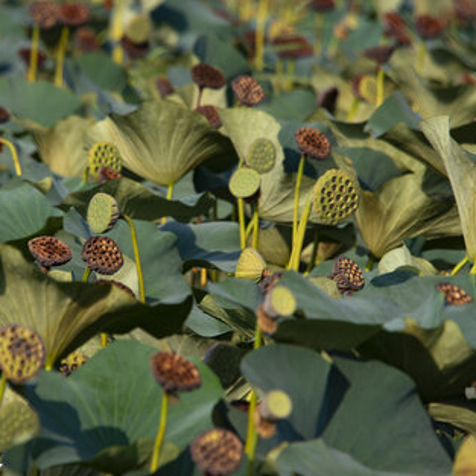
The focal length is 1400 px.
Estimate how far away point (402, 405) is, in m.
2.335
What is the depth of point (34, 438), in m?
2.240
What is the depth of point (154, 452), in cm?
226.3
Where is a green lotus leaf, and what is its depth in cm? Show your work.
Pixel: (114, 409)
Edges: (41, 422), (221, 394)
Apparent size = √((221 - 41)² + (422 - 394)²) = 182 px
Physical size ≈ 30.9 cm
Depth = focal length · physical size / apparent size = 1400 · 30.9 / 182 = 237.7 cm
